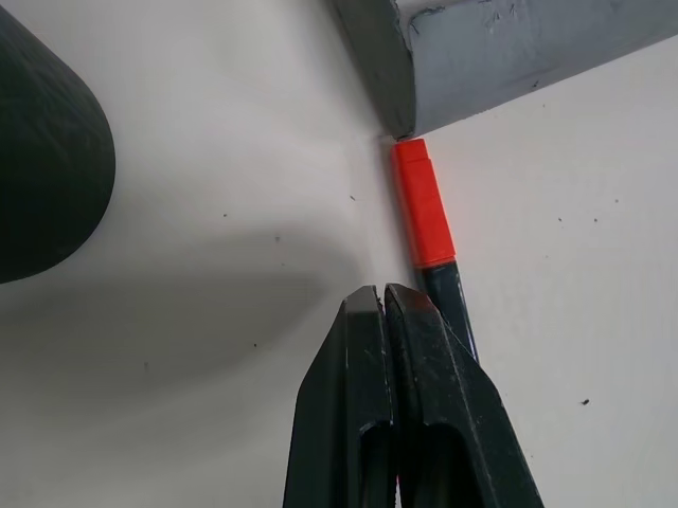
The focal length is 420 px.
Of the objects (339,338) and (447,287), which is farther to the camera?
(447,287)

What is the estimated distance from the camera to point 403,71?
97 millimetres

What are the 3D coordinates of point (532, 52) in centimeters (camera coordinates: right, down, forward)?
(4.7, -4.9, 10.0)

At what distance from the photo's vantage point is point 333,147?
0.118m

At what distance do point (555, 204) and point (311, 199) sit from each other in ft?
0.238

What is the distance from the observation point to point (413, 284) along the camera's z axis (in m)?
0.120

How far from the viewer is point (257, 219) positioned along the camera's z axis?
115 millimetres

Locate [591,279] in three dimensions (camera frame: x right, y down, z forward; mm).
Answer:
(76, 7, 124)

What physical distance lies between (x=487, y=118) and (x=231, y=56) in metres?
0.076

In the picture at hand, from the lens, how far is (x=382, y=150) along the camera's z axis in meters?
0.120

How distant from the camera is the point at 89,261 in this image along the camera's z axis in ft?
0.366

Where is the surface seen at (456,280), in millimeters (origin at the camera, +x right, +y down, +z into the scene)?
(32, 7, 113)

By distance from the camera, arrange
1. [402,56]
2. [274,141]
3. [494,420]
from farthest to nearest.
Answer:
[274,141] > [402,56] > [494,420]

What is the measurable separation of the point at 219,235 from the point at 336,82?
0.054 metres

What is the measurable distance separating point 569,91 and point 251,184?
0.098 m

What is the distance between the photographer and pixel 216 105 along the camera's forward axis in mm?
116

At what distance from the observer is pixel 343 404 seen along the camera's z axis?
0.063 m

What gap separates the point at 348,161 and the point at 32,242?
80 mm

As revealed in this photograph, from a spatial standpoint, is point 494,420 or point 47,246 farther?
point 47,246

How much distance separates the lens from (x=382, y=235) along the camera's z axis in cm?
11.9

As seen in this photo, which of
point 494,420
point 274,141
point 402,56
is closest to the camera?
point 494,420

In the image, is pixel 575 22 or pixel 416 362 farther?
pixel 575 22

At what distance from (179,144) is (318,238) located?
4.6cm
